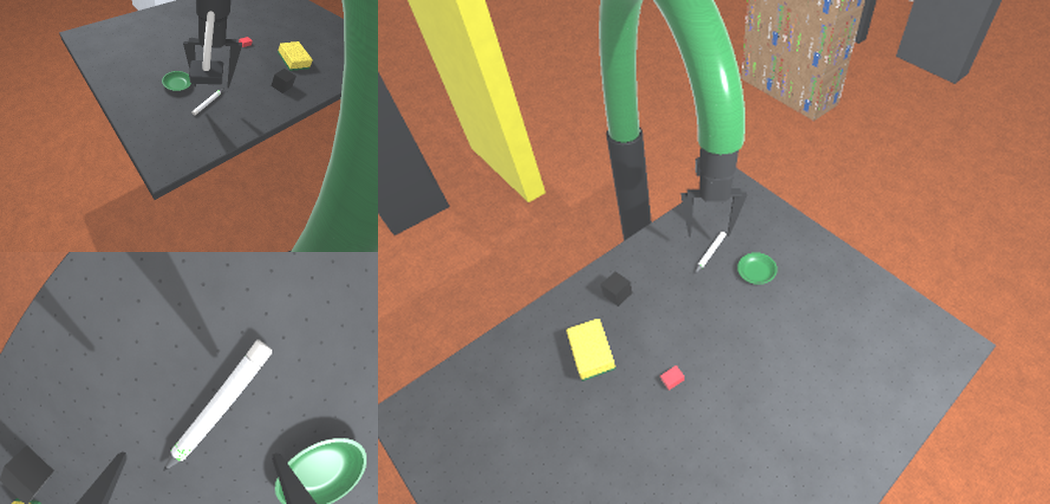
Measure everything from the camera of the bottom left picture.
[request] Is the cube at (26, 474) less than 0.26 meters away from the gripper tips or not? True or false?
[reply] true
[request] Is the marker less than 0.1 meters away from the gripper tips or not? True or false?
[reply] true
